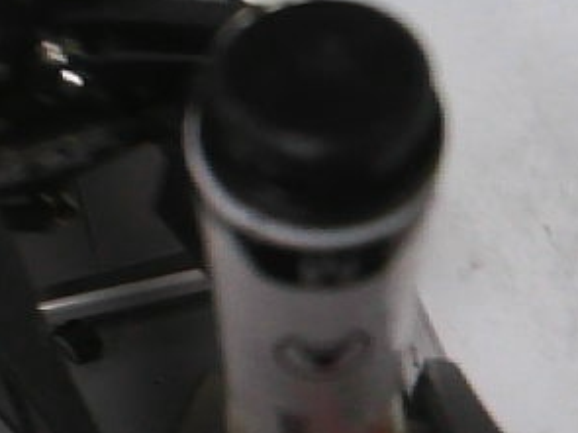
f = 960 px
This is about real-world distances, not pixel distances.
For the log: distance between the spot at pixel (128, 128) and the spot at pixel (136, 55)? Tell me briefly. Around 2.2 centimeters.
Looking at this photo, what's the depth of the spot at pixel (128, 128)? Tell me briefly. That's 21.4 centimeters.
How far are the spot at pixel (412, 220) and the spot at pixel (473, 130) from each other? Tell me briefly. The distance is about 30.1 centimeters.
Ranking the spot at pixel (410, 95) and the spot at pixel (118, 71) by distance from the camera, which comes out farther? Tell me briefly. The spot at pixel (118, 71), I'd say.
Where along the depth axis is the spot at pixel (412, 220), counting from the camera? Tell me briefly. The depth is 7.1 centimeters.
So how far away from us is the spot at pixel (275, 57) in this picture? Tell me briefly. It's about 6.3 centimeters away.
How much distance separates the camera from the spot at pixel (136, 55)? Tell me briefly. Approximately 19.7 centimeters.
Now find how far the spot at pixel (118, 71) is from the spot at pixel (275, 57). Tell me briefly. It's about 14.0 centimeters.
